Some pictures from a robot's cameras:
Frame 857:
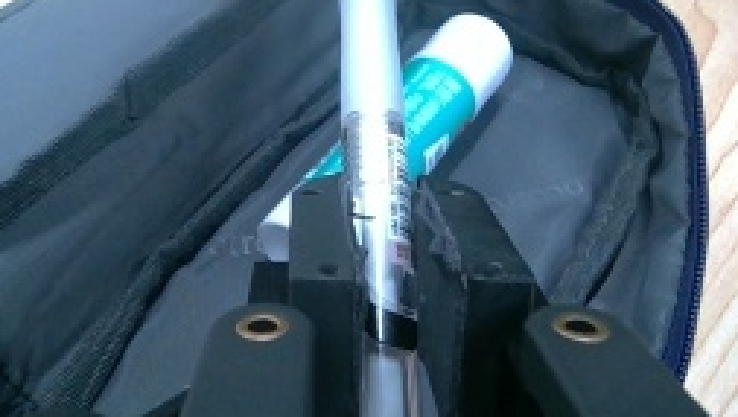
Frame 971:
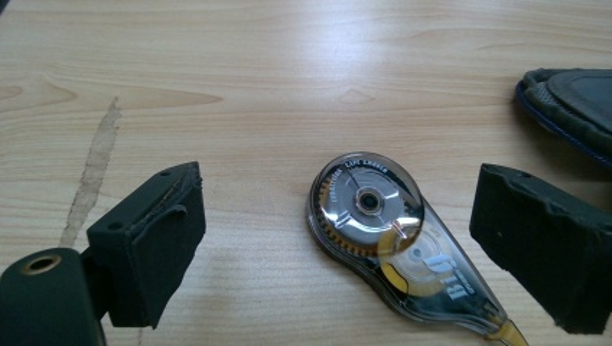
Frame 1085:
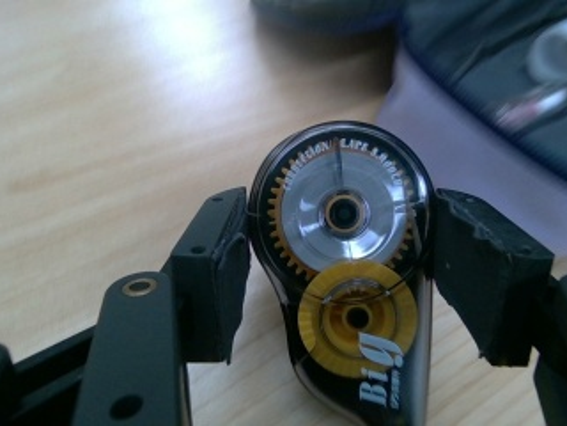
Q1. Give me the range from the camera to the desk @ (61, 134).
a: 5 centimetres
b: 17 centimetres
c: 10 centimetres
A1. b

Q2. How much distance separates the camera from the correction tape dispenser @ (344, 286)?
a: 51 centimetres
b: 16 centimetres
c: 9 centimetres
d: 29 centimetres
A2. c

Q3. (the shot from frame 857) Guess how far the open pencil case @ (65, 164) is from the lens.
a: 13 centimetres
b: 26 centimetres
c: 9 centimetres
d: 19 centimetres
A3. a

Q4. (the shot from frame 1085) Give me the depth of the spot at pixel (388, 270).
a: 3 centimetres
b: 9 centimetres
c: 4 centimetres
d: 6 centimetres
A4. b

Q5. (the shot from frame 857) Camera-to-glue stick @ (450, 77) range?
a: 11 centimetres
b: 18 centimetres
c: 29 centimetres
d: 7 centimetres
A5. b

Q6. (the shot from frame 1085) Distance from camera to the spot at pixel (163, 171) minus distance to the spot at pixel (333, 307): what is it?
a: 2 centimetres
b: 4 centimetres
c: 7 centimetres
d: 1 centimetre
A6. c

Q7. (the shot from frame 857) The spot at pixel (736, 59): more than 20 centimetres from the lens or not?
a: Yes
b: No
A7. a

